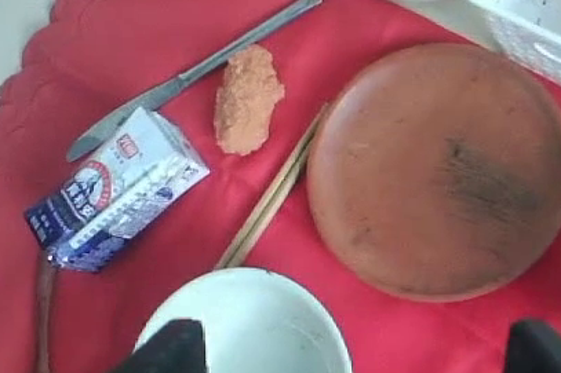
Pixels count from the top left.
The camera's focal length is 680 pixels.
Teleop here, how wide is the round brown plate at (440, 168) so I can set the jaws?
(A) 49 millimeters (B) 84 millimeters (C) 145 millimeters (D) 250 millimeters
C
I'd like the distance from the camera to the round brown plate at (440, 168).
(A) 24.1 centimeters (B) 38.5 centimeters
B
